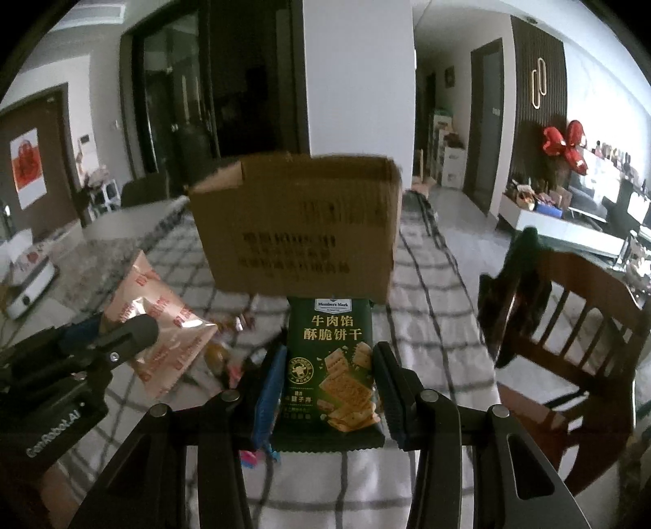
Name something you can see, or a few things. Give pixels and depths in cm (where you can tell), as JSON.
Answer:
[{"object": "green cracker packet", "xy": [332, 362], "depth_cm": 11.5}, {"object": "biscuit bag", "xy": [163, 326], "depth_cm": 11.9}, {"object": "box", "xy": [297, 228], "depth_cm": 24.8}, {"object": "wooden chair", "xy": [578, 326]}]

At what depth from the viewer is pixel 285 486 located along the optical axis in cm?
14.2

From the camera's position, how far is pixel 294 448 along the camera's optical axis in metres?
0.094

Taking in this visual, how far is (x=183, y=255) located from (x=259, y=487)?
421 mm

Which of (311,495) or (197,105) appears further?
(197,105)

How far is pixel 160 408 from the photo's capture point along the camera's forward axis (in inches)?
2.43

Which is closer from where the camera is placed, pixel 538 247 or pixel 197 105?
pixel 538 247

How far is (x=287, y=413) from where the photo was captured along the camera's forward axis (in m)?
0.101

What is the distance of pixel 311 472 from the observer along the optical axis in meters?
0.153

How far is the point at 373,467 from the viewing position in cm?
15.0

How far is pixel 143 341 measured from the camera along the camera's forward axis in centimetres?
10.4

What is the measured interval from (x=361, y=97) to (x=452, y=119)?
2994 millimetres

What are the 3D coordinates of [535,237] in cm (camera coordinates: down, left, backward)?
(-6.7, -32.7, -29.6)

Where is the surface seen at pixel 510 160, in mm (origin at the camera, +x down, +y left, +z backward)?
(-1118, -1689, -1683)

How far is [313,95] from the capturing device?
1.105 m

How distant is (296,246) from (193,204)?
13.2 cm

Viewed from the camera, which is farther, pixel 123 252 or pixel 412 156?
pixel 412 156
